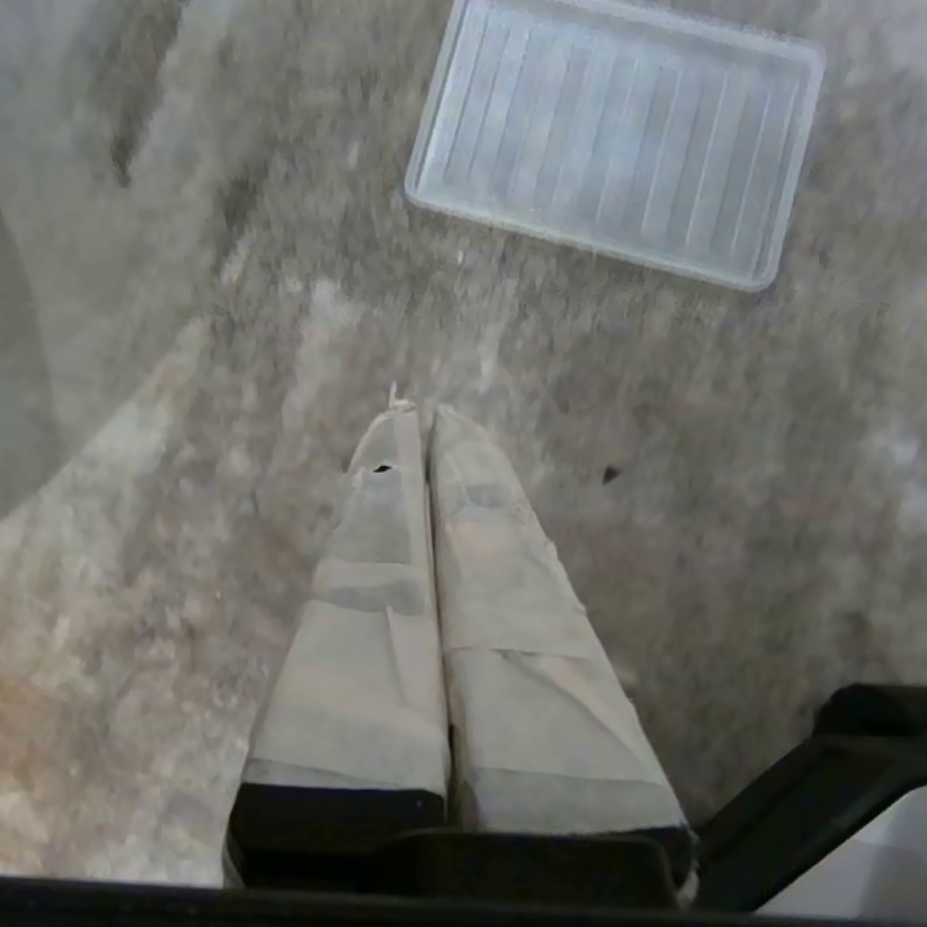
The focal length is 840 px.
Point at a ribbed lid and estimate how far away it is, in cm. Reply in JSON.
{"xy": [614, 134], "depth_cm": 60.4}
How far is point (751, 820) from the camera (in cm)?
37.7
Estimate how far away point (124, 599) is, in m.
0.596
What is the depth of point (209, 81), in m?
0.618
